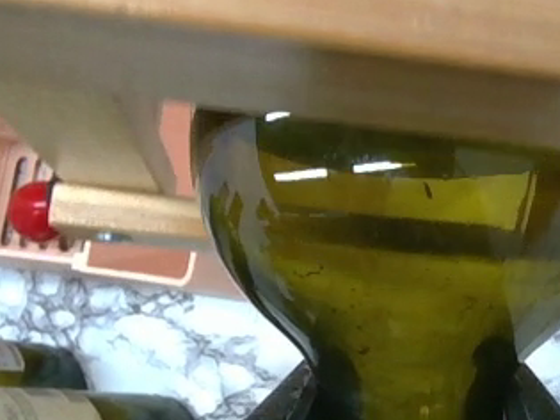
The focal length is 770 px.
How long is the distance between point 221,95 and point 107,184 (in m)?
0.093

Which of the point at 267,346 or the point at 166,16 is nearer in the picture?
the point at 166,16

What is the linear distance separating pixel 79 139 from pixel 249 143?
37 mm

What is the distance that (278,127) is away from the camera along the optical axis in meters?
0.102

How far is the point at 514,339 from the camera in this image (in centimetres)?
10.6

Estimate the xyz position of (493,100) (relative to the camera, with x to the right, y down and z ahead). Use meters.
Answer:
(0.019, -0.010, 0.068)

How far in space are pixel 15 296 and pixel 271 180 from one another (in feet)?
1.495

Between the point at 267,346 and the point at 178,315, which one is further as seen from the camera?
the point at 178,315

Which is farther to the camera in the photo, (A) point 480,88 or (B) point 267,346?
(B) point 267,346

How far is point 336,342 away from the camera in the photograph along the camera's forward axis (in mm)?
108

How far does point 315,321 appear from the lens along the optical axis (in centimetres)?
10.9

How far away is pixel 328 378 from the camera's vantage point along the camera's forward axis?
112 mm

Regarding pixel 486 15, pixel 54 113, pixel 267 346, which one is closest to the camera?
pixel 486 15

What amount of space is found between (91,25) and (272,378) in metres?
0.298

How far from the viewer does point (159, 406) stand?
376 millimetres

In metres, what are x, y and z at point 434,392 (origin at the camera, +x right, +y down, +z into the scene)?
(0.021, 0.025, 0.103)

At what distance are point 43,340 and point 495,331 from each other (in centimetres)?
42.7

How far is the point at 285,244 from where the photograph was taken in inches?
4.18

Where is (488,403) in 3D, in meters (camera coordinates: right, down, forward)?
(0.030, 0.028, 0.106)

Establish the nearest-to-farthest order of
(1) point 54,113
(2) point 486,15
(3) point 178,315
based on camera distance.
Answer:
(2) point 486,15, (1) point 54,113, (3) point 178,315

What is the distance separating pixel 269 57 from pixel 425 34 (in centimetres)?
1.3

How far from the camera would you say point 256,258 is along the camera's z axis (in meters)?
0.111

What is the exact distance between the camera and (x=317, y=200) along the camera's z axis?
10.1 centimetres
